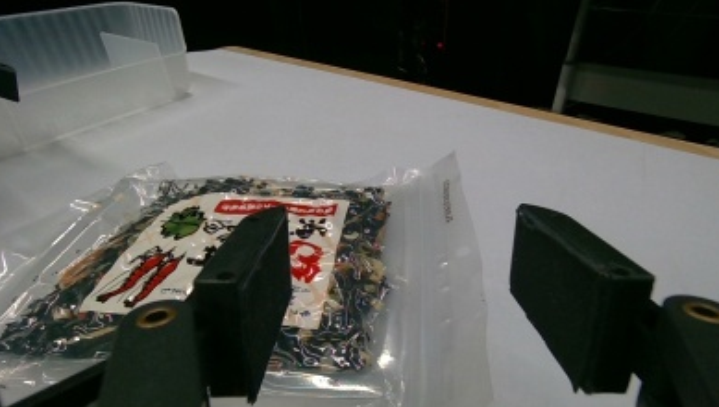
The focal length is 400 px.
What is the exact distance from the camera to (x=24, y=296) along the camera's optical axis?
0.218m

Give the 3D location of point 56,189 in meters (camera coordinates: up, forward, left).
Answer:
(0.011, 0.316, 0.237)

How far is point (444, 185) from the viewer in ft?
0.993

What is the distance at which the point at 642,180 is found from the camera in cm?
30.7

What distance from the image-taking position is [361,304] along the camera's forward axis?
0.191 meters

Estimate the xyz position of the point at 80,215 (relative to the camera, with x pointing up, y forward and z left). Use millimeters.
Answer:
(-8, 282, 195)

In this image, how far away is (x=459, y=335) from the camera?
19.4 centimetres

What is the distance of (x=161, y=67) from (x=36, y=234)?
24.0 centimetres

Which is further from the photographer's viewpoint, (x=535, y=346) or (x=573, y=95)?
(x=573, y=95)

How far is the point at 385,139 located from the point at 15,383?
29.7cm

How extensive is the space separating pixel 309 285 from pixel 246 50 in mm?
625

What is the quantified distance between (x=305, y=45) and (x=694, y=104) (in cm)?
144.1

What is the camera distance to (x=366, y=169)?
0.330m

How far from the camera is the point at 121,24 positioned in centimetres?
50.6

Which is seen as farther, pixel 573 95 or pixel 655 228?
pixel 573 95

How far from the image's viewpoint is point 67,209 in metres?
0.290

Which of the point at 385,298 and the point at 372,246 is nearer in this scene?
the point at 385,298
